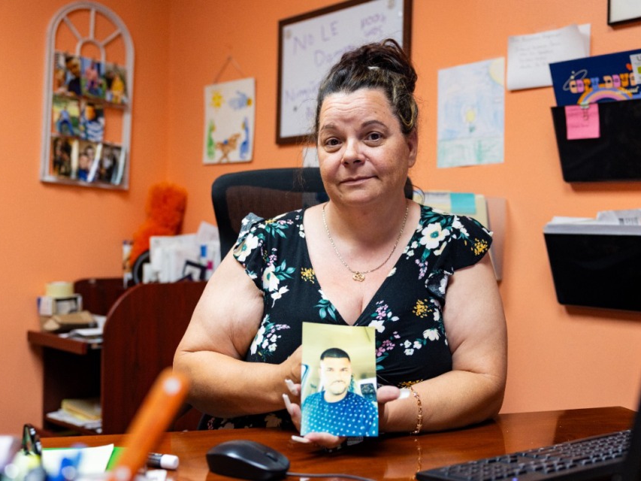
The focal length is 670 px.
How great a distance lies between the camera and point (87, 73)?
9.12ft

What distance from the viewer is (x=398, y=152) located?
4.30ft

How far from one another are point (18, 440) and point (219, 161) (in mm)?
2336

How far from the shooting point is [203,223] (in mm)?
2869

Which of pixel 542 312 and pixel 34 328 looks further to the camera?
pixel 34 328

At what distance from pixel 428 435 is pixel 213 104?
7.17 feet

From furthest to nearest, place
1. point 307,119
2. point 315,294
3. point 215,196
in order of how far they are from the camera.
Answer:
point 307,119 > point 215,196 > point 315,294

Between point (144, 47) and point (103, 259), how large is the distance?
97 centimetres

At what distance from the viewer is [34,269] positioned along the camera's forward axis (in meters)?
2.65

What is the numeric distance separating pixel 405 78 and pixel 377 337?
53cm

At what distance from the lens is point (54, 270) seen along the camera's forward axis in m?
2.71

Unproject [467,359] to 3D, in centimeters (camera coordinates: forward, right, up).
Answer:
(120, 26, -21)

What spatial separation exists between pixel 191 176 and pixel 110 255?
0.49 meters

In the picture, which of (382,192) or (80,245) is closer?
(382,192)

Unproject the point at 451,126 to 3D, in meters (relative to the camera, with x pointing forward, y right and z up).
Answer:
(2.08, 0.40, 0.35)

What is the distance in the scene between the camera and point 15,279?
259 centimetres

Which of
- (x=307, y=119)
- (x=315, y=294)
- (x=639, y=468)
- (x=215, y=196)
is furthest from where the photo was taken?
(x=307, y=119)

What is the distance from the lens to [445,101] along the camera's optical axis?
2095mm

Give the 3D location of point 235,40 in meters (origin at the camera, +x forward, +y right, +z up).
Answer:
(2.86, -0.36, 0.85)

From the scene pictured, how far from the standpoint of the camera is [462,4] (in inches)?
81.1

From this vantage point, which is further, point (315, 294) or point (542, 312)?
point (542, 312)

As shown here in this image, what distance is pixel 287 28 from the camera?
2629 millimetres

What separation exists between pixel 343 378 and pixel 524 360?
1.17m
